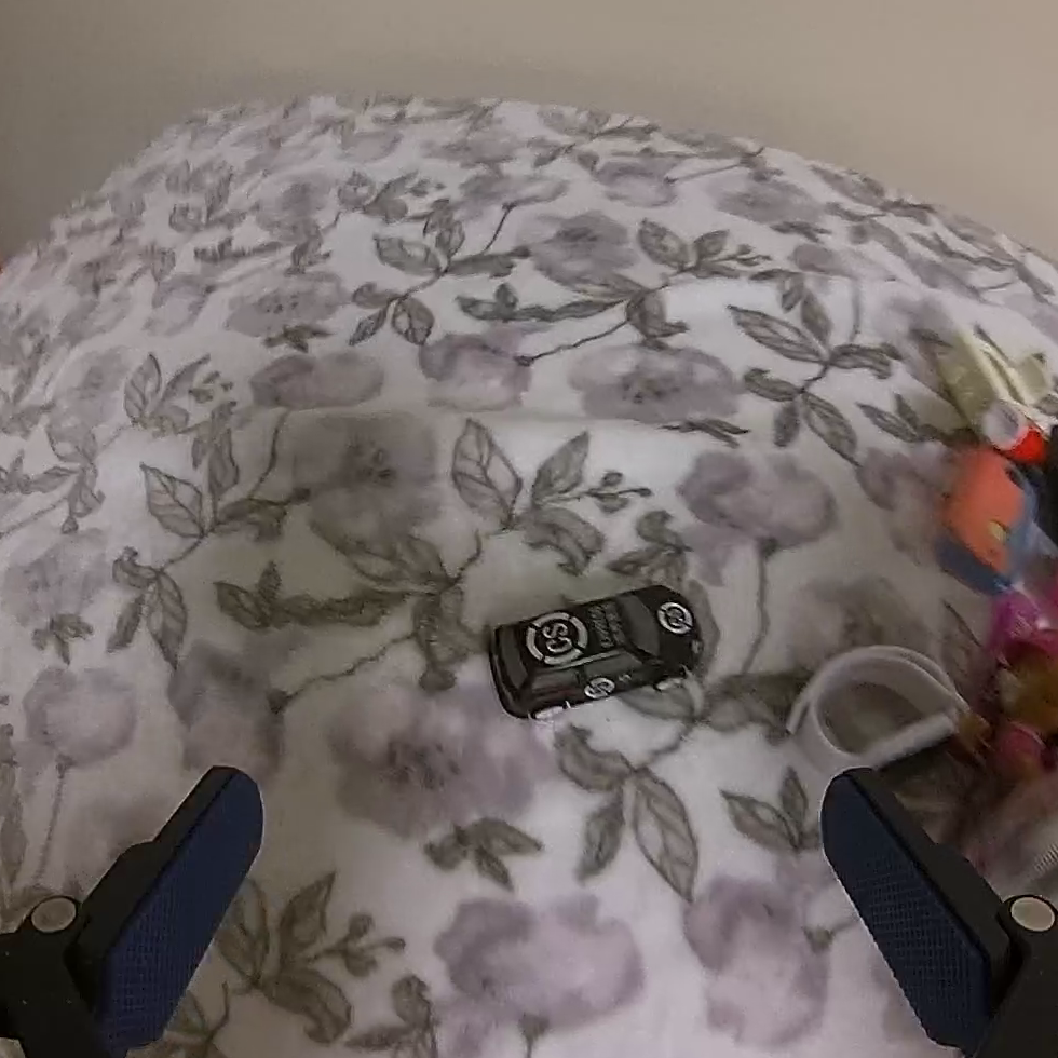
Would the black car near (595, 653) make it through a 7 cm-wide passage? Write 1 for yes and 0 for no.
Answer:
1
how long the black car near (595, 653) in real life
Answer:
7.3 cm
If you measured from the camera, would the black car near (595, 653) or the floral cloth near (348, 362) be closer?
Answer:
the black car
